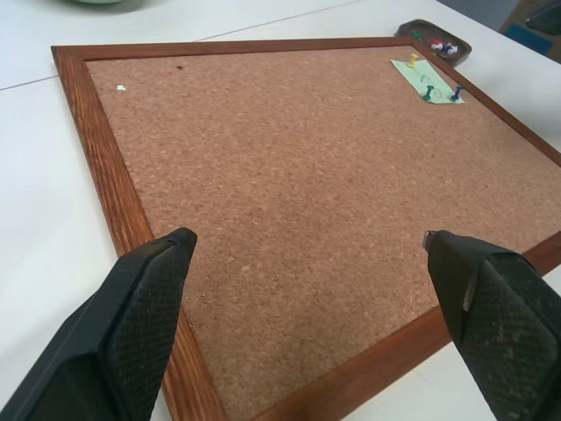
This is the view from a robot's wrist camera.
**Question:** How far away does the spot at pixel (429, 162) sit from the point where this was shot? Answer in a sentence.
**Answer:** The picture puts the spot at pixel (429, 162) at a depth of 27.2 centimeters.

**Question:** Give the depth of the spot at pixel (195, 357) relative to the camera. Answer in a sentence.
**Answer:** The z-distance from the camera to the spot at pixel (195, 357) is 14.2 centimeters.

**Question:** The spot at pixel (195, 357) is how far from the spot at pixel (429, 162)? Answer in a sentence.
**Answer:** Measured in 3D, the distance from the spot at pixel (429, 162) to the spot at pixel (195, 357) is 22.4 centimeters.

